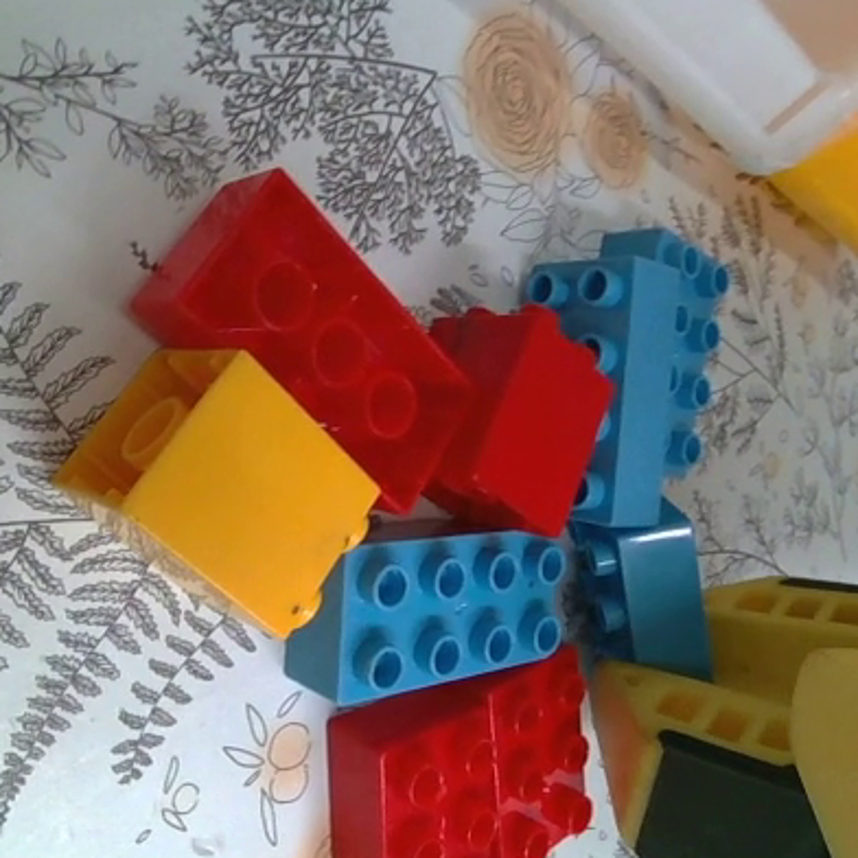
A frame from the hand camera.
> To drag the yellow lego at pixel (206, 454) away from the blue brick at pixel (640, 574), should I pull it rightward in the picture?
No
> For the blue brick at pixel (640, 574) and the yellow lego at pixel (206, 454) to be equally far from the camera by moving only the blue brick at pixel (640, 574), should the blue brick at pixel (640, 574) go away from the camera or toward the camera?
Toward the camera
> Compared with the yellow lego at pixel (206, 454), does the blue brick at pixel (640, 574) need the focus ring turned more toward minimum focus?
No
